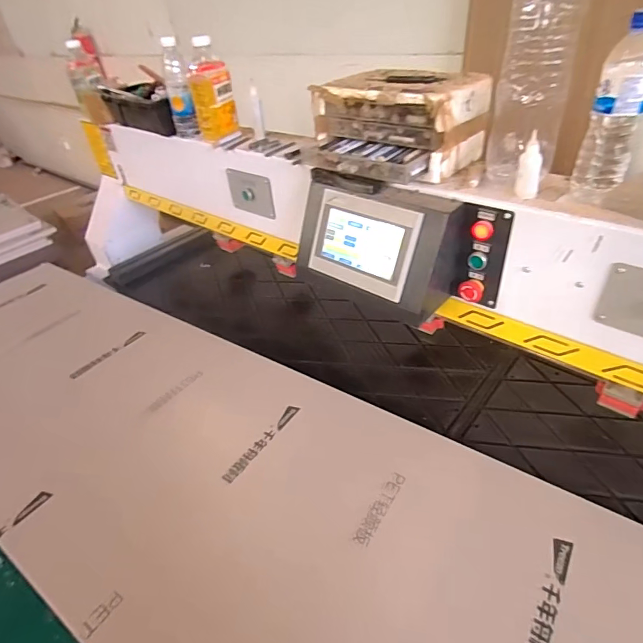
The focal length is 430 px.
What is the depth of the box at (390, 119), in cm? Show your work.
Edges: (314, 126), (488, 126)
Real size: about 30.5 cm
Size in the image = 488 - 314 = 174 px
Depth = focal length * real size / size in the image = 430 * 30.5 / 174 = 75.4 cm
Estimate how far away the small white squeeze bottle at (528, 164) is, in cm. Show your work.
Edges: (536, 129), (524, 200)
Real size: about 10.3 cm
Size in the image = sqrt((536 - 524)^2 + (200 - 129)^2) = 72 px
Depth = focal length * real size / size in the image = 430 * 10.3 / 72 = 61.5 cm
